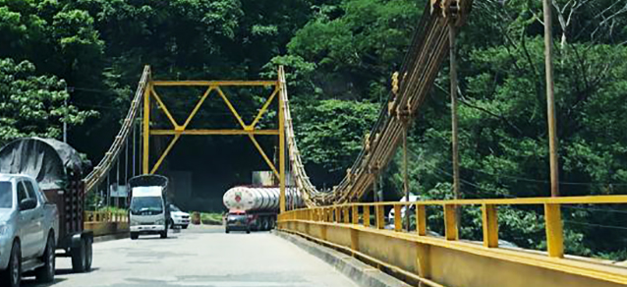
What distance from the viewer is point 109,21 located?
60245mm

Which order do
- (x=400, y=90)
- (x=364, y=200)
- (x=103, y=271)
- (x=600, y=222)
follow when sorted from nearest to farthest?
(x=103, y=271)
(x=400, y=90)
(x=600, y=222)
(x=364, y=200)

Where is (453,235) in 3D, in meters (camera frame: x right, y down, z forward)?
(1.54, 1.02, 9.84)

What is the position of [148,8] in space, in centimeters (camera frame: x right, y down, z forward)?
(-1142, -939, 5966)

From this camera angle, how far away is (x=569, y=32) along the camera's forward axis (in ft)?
154

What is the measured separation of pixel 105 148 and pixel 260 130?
12015 mm

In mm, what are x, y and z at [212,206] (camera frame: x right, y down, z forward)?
(-9166, 5764, 78414)

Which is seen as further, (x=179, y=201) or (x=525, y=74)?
(x=179, y=201)

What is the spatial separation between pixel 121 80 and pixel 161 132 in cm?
486

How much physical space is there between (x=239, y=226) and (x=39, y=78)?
15320 millimetres

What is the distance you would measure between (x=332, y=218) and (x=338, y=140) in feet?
123

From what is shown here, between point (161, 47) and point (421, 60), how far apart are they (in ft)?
158

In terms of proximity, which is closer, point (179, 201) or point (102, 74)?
point (102, 74)

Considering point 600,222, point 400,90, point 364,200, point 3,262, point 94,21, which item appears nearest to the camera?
point 3,262

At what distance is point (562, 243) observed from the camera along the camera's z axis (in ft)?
20.9

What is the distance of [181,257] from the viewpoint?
2244cm

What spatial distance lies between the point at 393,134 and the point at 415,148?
78.8ft

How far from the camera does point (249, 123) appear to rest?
67.8 metres

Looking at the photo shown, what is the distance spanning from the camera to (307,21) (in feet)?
228

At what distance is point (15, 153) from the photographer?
18857 mm

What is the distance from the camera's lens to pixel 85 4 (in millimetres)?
57583

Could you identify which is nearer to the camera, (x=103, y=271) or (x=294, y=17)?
(x=103, y=271)

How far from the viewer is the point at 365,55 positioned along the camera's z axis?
60306mm
